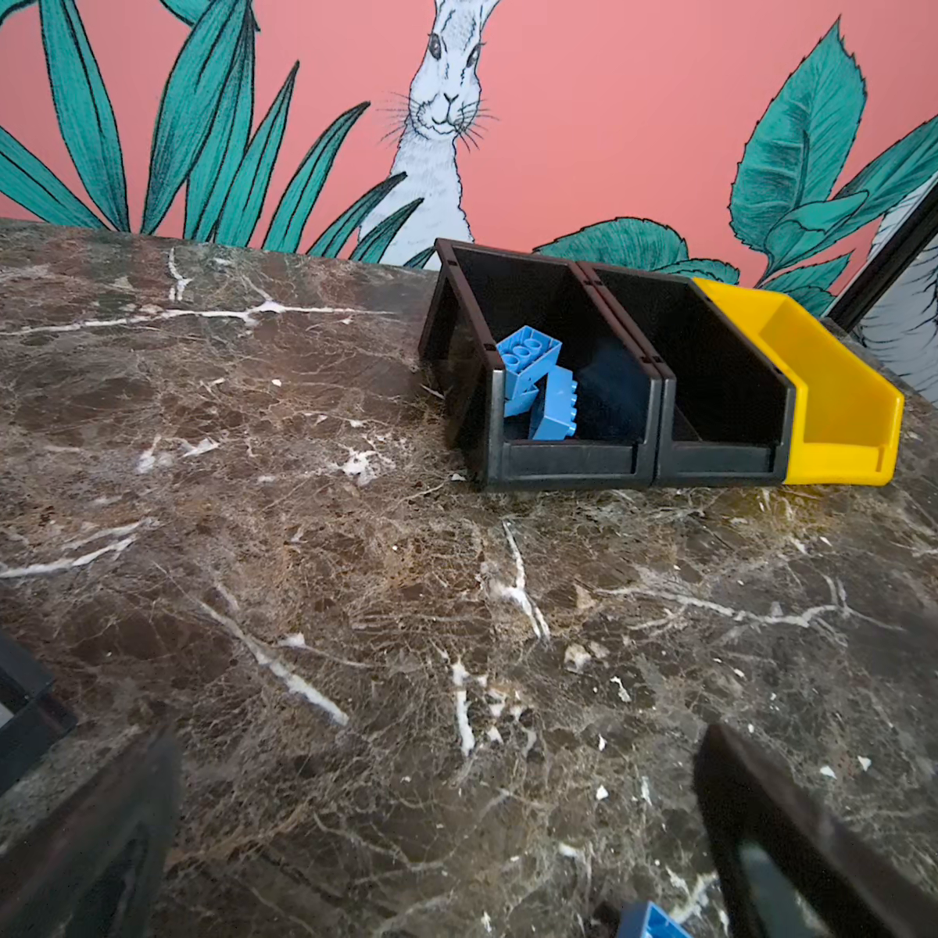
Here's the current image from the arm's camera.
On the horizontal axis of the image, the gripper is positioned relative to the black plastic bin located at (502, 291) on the left.
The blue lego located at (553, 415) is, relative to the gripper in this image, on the right.
